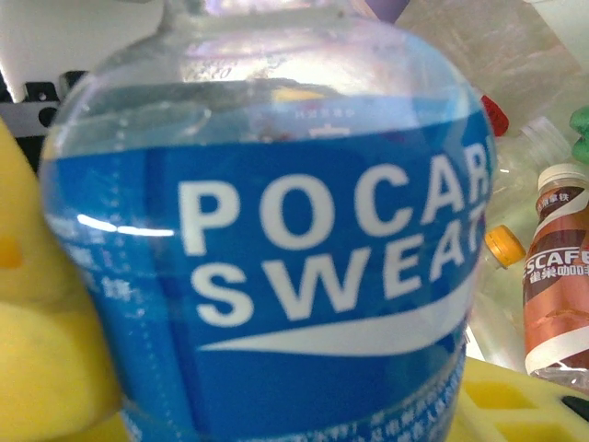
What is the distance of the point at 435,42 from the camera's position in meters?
0.534

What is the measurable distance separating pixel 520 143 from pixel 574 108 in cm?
6.6

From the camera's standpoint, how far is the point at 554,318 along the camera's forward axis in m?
0.201

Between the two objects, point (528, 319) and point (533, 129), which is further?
point (533, 129)

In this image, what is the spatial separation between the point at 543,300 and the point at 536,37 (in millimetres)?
324

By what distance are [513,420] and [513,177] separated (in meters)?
0.309

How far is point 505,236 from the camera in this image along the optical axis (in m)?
0.270

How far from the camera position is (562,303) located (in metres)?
0.202

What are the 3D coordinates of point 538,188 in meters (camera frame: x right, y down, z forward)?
(0.192, -0.027, 0.282)

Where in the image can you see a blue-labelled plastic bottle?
(304,277)

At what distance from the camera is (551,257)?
22.1 centimetres

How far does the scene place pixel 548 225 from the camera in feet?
0.796

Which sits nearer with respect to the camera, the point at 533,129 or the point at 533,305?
the point at 533,305

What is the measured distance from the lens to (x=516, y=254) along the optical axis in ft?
0.854

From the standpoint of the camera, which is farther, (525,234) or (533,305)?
(525,234)

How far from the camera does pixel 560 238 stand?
226 millimetres

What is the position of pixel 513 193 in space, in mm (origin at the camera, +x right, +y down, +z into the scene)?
(193, -25, 317)
